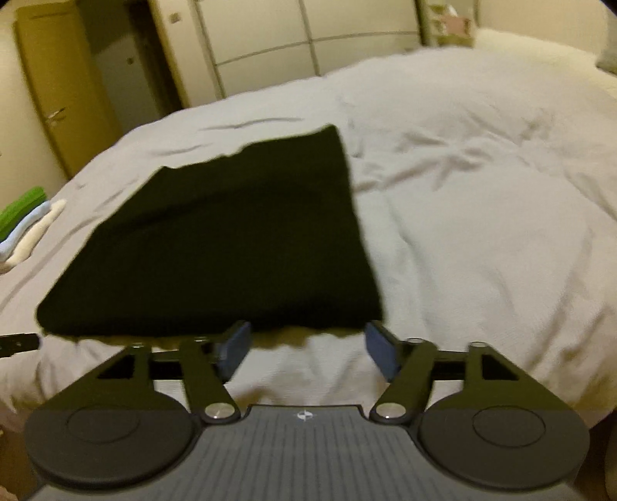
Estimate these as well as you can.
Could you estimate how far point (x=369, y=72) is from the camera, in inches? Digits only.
28.8

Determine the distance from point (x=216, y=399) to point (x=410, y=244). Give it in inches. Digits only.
8.7

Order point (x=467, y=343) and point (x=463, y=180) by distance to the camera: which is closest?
point (x=467, y=343)

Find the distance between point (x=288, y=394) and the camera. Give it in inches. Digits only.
7.0

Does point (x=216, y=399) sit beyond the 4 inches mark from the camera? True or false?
false

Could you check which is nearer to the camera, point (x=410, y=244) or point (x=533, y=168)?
point (x=410, y=244)

